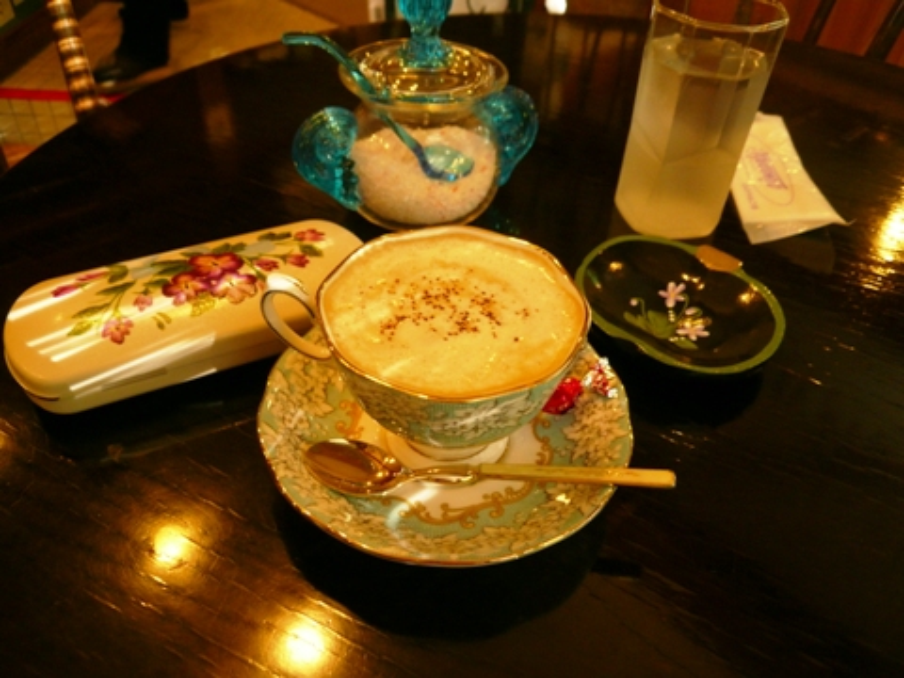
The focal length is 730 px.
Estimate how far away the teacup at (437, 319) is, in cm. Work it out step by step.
Endpoints: (261, 313), (588, 313)
True size ≈ 12.5 cm
Apparent size = 588 - 261 = 327 px
Distance from the camera = focal length × true size / apparent size = 730 × 12.5 / 327 = 27.9 cm
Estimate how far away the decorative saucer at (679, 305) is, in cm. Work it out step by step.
Endpoints: (586, 255), (773, 354)
True size ≈ 10.2 cm
Apparent size = √((773 - 586)² + (354 - 255)²) = 212 px
Distance from the camera = focal length × true size / apparent size = 730 × 10.2 / 212 = 35.1 cm
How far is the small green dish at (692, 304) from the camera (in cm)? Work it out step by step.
Endpoints: (586, 254), (773, 354)
True size ≈ 10.2 cm
Apparent size = √((773 - 586)² + (354 - 254)²) = 212 px
Distance from the camera = focal length × true size / apparent size = 730 × 10.2 / 212 = 35.1 cm
